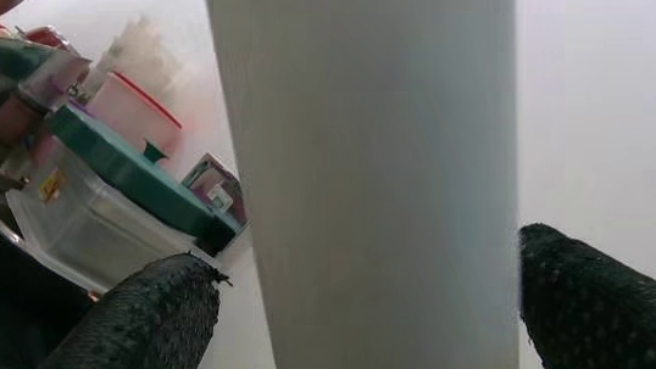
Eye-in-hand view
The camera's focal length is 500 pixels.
(1) Sanity check: how long is the green-lidded container really? Give it in inches. Number only.
Solution: 11.8
(2) How far does the camera sit from the green-lidded container? Give it in inches. Number only.
Solution: 26.7
